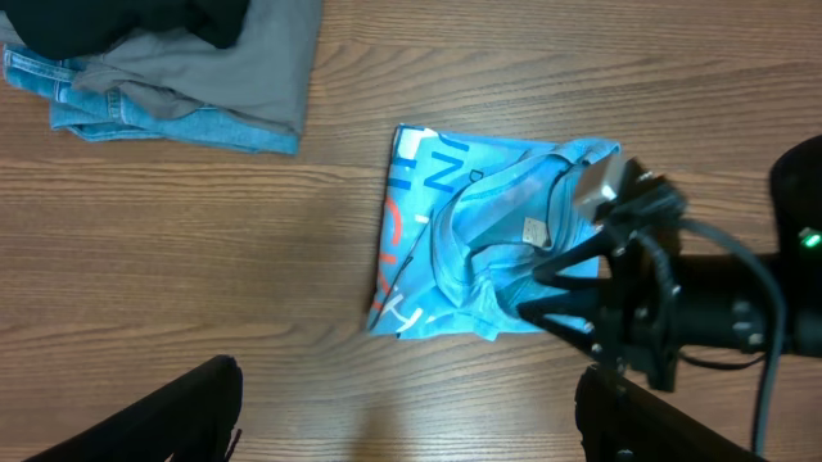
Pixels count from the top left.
Query: Check whether the black garment at [67, 30] lies right of the TCP. Answer yes or no.
Result: no
Query: If I want the jaws centered on the gray garment at [175, 75] vertically in the wrist view, how far up or down do I go? No need to be exact.
Result: 0.04 m up
Query: Camera-to-black garment at [67, 30] range? No need to be exact.
Result: 0.30 m
Query: left/right distance from the fingertips to the gray garment at [175, 75]
No need to be exact.
Result: 0.20 m to the left
